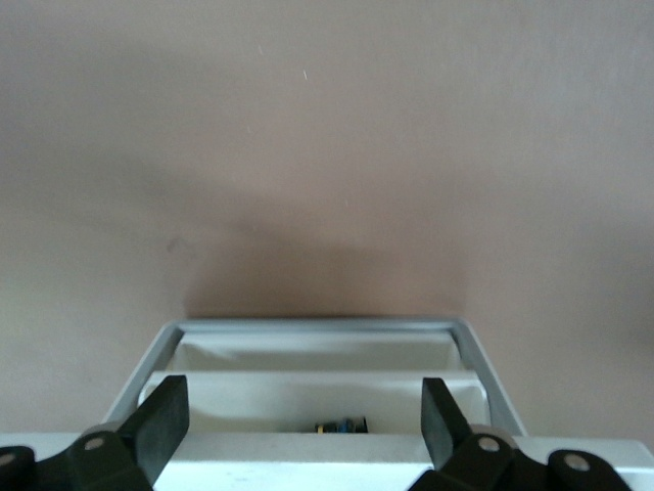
(1) Check whether the distance from the camera to the cabinet @ [306, 357] exceeds 9 in. Yes or no?
Solution: yes
(2) If I'm looking through this camera, how far away is the spot at pixel [412, 125] (inches)? No need to be exact.
Solution: 12 in
(3) what depth is the spot at pixel [532, 449] at
(in inches) No need to be exact.
Solution: 7 in
